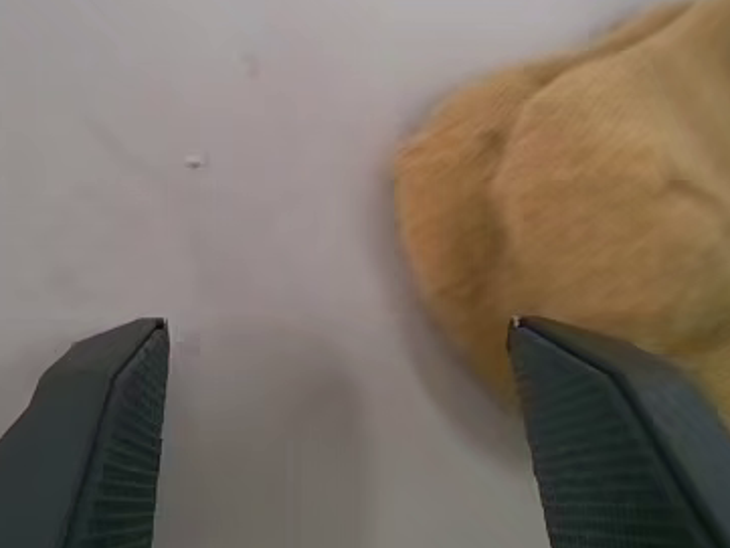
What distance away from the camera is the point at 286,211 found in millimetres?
129

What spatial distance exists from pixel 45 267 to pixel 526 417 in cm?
6.6

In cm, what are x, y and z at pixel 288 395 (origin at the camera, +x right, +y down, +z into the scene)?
(-1.1, 1.7, 11.3)

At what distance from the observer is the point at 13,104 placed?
10.9 centimetres

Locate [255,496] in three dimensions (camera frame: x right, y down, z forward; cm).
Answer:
(-1.4, 2.9, 10.2)

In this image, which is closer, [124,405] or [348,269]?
[124,405]

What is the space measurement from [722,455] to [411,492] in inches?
2.13

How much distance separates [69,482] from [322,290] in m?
0.064

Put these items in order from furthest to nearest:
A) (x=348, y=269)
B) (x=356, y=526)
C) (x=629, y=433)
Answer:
1. (x=348, y=269)
2. (x=356, y=526)
3. (x=629, y=433)

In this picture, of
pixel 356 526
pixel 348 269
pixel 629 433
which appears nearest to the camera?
pixel 629 433

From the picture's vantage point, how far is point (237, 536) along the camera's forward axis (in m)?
0.097

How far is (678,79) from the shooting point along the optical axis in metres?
0.181

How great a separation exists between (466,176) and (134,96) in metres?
0.057

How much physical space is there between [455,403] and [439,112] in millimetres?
55

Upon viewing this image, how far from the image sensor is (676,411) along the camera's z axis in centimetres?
7.5

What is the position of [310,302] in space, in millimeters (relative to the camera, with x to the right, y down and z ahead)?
(-9, 4, 123)

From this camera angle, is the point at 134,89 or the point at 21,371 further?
the point at 134,89

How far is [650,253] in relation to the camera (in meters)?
0.124

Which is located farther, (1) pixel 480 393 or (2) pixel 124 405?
(1) pixel 480 393

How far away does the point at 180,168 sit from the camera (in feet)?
0.398

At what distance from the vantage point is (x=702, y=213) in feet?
0.402

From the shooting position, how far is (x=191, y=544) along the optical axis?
0.092m

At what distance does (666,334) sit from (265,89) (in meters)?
0.076
